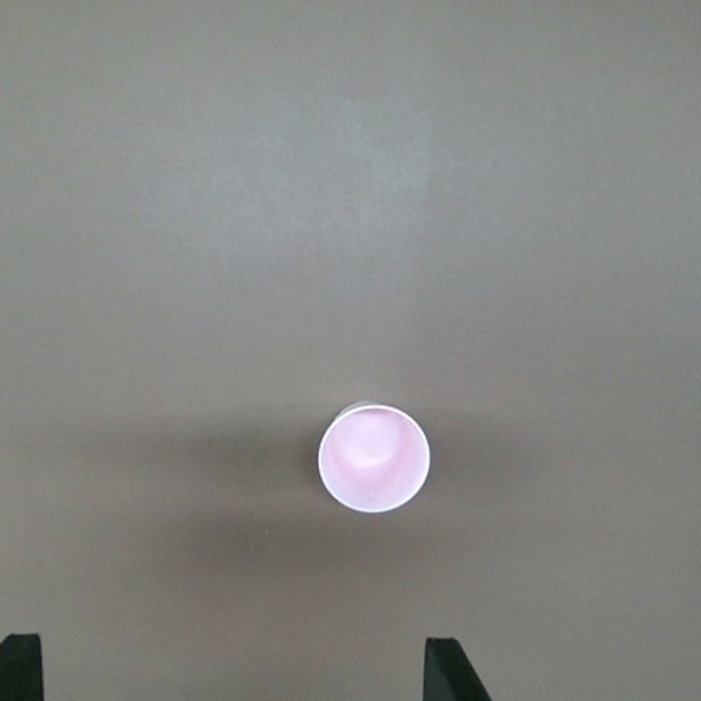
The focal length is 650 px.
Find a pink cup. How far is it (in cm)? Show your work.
Location: (374, 459)
Endpoints: (319, 457), (429, 457)
Span in the image = 429 − 319 = 110 px
True span ≈ 8.2 cm
Distance from the camera = focal length × true span ÷ span in the image = 650 × 8.2 ÷ 110 = 48.5 cm
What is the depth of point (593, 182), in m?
0.485
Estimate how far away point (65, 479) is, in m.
0.548
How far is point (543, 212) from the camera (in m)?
0.491
